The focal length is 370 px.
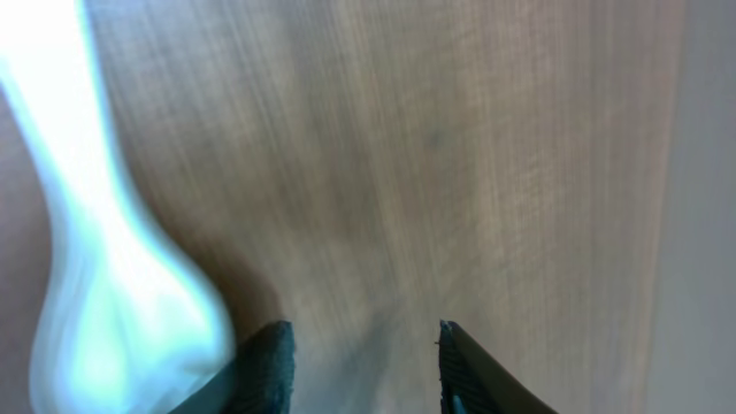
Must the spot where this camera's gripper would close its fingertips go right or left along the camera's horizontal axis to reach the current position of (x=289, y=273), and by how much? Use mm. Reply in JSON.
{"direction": "left", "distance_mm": 20}

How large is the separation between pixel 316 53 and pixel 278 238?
1.86 inches

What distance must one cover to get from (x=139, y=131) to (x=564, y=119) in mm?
163

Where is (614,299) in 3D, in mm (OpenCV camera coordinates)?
(158, 59, 238)

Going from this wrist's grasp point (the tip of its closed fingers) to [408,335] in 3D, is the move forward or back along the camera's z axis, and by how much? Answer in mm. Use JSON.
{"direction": "forward", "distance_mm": 35}

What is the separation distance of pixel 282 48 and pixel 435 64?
51mm

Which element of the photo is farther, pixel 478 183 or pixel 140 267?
pixel 478 183

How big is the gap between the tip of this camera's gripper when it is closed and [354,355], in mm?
25

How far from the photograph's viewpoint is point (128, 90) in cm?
7.1

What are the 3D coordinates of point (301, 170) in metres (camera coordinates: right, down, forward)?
(-0.017, -0.010, 0.096)

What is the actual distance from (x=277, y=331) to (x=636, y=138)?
0.230 meters

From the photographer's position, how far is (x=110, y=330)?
7.5 centimetres

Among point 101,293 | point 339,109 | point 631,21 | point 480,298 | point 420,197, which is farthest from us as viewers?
point 631,21

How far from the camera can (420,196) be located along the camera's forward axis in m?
0.122

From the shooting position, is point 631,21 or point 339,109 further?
point 631,21

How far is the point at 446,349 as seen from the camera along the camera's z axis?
8.6 centimetres

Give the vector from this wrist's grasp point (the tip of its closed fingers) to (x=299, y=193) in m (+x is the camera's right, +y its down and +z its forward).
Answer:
(-0.017, -0.037, 0.001)

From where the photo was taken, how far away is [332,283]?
0.353 feet

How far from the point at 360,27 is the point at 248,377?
3.41 inches

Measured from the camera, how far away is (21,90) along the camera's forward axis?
0.205ft

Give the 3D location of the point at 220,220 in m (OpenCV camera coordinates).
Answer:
(-0.034, 0.003, 0.086)

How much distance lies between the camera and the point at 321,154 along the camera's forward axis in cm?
9.8

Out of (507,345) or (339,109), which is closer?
(339,109)

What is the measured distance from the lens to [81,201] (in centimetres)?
6.9

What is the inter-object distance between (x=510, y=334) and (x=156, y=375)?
14.3 cm

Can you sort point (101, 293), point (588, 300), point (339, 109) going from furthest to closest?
point (588, 300)
point (339, 109)
point (101, 293)

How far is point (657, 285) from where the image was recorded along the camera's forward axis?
27.5cm
